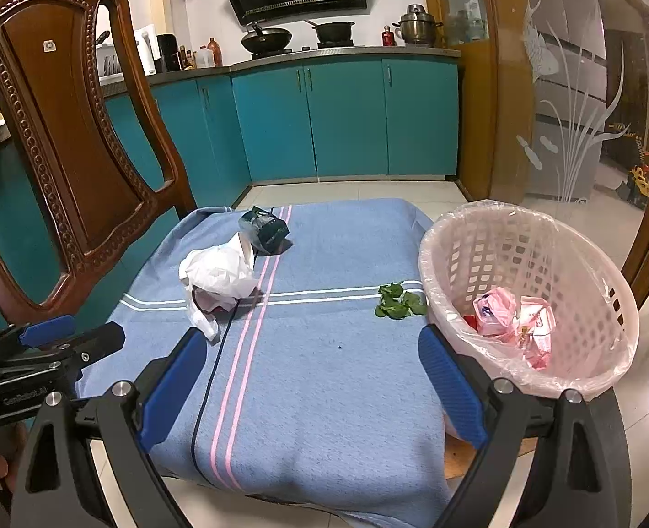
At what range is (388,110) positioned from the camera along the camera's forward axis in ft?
4.279

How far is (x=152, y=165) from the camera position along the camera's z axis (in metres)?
0.757

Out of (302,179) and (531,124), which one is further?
(302,179)

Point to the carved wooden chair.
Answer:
(72,138)

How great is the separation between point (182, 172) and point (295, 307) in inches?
14.02

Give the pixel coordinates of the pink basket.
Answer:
(593, 285)

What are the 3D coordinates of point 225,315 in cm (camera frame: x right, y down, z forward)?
(-11.1, 5.9, 30.0)

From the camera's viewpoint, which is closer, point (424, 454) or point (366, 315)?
point (424, 454)

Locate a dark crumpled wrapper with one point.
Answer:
[266,230]

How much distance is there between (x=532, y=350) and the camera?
0.280 metres

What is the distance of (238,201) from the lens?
1.496 meters

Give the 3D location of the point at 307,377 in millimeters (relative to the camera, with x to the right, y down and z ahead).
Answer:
(-14, 98, 229)

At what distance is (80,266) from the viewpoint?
250 millimetres

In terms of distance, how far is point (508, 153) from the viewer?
0.850m

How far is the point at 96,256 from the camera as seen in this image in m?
0.277

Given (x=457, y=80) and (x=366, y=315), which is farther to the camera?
(x=457, y=80)

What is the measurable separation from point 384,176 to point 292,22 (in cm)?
124.2

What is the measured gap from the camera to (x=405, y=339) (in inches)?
9.78

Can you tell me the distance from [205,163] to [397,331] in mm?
1190

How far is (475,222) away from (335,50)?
1.300 metres
